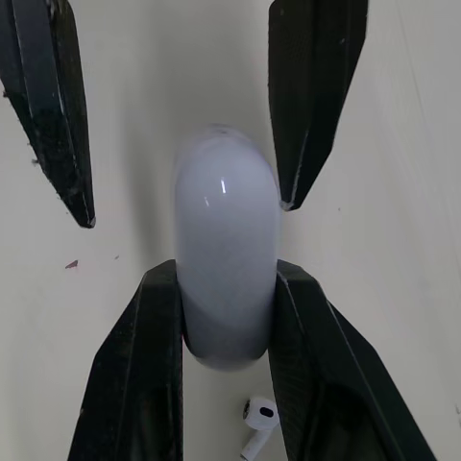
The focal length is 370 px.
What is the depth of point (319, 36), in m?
0.079
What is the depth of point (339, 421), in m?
0.061
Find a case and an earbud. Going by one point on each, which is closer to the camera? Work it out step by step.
Case: at (227, 240), depth ≈ 6.8 cm
Earbud: at (258, 423), depth ≈ 15.6 cm
Compare the depths: 6.8 < 15.6
Closer: case
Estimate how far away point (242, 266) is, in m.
0.070
